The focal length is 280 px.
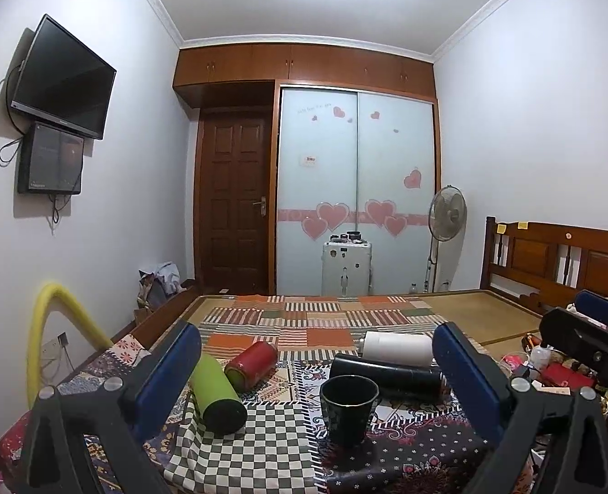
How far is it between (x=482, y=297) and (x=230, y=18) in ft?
9.499

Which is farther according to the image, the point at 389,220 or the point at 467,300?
the point at 389,220

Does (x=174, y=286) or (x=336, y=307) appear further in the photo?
(x=174, y=286)

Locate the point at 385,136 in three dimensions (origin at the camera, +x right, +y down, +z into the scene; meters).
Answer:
(0.722, -0.997, 2.302)

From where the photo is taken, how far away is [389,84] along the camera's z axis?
2.207 metres

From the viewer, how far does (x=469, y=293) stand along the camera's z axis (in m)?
1.613

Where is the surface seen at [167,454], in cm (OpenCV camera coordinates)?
(-18.0, 26.7, 25.6)

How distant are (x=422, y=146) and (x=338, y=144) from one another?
0.796 metres

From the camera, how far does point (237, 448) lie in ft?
0.967

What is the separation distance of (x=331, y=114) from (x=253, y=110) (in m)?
1.010

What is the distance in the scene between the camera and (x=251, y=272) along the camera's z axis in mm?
2985

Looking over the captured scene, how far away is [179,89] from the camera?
7.195ft

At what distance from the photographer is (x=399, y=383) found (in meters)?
0.388

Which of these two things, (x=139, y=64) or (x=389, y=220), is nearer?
(x=139, y=64)

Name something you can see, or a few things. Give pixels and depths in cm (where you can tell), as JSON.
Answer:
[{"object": "dark green cup", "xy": [348, 409], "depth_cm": 27.9}, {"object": "patchwork cloth", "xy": [249, 461], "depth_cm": 27.0}, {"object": "bed headboard", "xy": [573, 261]}, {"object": "yellow foam tube", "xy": [40, 314]}]

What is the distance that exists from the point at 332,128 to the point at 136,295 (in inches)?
82.43

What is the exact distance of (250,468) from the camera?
25.8 cm

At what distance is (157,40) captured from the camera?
5.228ft
